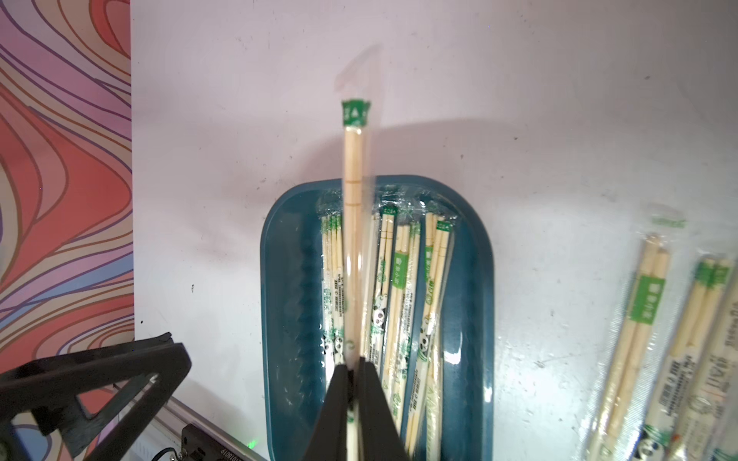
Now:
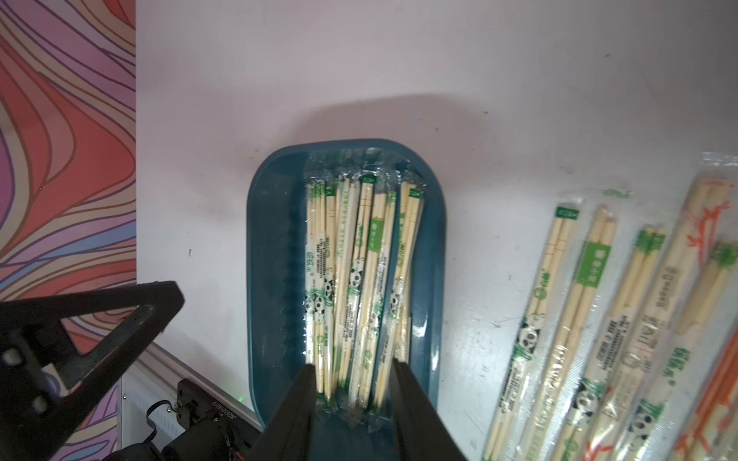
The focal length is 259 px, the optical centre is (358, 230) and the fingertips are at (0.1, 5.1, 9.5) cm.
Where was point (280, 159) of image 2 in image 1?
[294, 197]
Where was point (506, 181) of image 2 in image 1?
[543, 211]
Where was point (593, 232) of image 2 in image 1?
[644, 264]
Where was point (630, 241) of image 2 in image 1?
[688, 273]
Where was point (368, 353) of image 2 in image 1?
[395, 397]
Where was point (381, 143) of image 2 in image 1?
[404, 178]
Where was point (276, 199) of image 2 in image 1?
[289, 236]
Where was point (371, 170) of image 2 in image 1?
[392, 201]
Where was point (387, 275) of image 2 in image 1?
[414, 313]
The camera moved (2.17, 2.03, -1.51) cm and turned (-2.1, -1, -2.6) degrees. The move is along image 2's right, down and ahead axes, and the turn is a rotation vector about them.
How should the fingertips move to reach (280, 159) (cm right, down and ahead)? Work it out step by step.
In image 1: (294, 197)
Lens distortion: small, but non-square pixels can throw off triangulation
Estimated depth ≈ 20.7 cm
Right of the camera ≈ -6.3 cm
Down from the camera ≈ -5.3 cm
From the fingertips = (right, down, depth) - fingertips = (-6.3, -5.3, 20.7) - (0.1, 5.1, 9.5) = (-6.4, -10.4, 11.2) cm
Between the fingers? no
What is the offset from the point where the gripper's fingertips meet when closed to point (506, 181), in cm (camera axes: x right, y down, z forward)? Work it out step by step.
In image 1: (543, 211)
Lens distortion: small
Without the rotation = (543, 211) rotated by (2.1, 1, 2.6) degrees = (551, 210)
Shift in x = 551 - 506 = 45 px
Pixels from centre = 551 - 358 = 193 px
Depth = (focal length × move right - pixels from centre × move ahead) / shift = (259 × 2.17 - 193 × (-1.51)) / 45 = (562.03 - (-291.43)) / 45 = 853.46 / 45 = 19.0 cm
Right of the camera ≈ 10.9 cm
Down from the camera ≈ -3.3 cm
From the fingertips = (right, down, depth) - fingertips = (10.9, -3.3, 19.0) - (0.1, 5.1, 9.5) = (10.8, -8.4, 9.5) cm
Between the fingers? no
